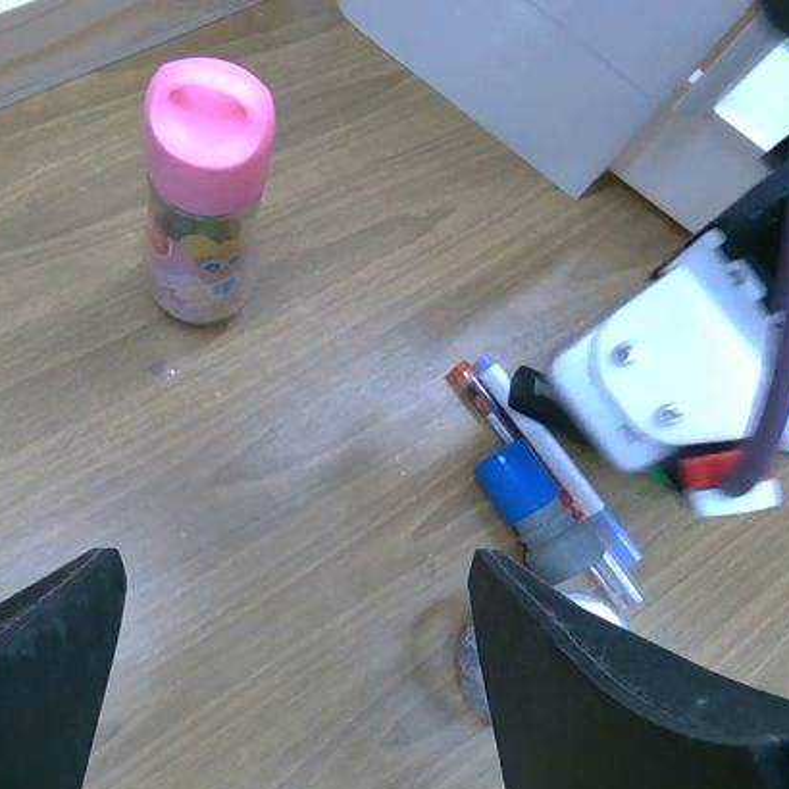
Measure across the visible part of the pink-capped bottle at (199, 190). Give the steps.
Physical span ≈ 3.9 cm
Endpoints: (151, 190), (262, 190)
Span in the image = 262 − 151 = 111 px
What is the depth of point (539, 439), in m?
0.361
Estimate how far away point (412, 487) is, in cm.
35.4
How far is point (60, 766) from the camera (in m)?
0.116
